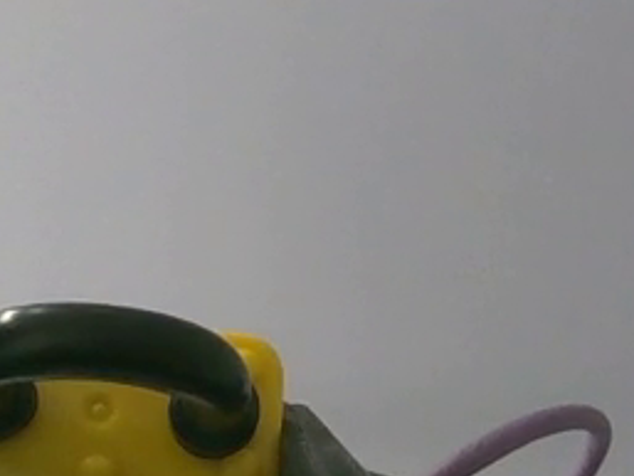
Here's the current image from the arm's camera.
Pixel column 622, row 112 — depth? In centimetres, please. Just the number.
71.6
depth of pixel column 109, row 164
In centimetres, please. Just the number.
72.6
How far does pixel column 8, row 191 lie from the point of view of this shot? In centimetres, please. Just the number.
73.4
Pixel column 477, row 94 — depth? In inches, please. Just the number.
27.9
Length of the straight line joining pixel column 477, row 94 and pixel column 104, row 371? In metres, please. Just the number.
0.614
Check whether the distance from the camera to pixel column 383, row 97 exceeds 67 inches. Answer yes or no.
no
